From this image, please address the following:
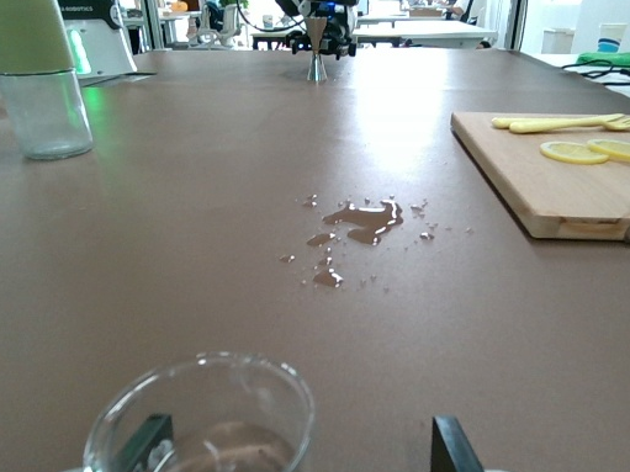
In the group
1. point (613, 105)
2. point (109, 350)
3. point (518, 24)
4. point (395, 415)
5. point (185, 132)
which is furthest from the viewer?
point (518, 24)

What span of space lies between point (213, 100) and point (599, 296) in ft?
2.243

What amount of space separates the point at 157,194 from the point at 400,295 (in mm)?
243

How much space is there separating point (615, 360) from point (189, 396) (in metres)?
0.185

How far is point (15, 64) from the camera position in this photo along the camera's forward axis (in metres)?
0.465

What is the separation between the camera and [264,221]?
351 millimetres

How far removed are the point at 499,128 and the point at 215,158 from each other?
30.5cm

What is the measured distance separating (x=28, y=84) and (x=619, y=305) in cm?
52.7

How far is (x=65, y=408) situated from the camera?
190mm

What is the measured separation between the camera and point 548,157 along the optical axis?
41.7 cm

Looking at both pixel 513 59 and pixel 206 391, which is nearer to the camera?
pixel 206 391

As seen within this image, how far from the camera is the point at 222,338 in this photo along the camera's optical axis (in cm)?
22.8

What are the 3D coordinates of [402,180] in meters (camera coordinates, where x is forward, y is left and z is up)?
(0.422, -0.078, 0.049)

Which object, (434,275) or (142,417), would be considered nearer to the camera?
(142,417)

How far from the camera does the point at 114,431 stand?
0.575 feet

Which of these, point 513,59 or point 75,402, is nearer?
point 75,402

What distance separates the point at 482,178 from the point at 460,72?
2.428ft

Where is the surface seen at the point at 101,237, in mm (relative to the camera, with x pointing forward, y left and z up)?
(334, 146, -1)

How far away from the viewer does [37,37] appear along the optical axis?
1.524 feet

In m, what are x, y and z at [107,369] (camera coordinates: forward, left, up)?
(0.210, 0.091, -0.059)

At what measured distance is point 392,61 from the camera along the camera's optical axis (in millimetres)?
1263

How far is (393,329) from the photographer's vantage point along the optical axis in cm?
22.9

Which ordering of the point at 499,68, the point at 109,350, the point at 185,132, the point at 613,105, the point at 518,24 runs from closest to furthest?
the point at 109,350 → the point at 185,132 → the point at 613,105 → the point at 499,68 → the point at 518,24
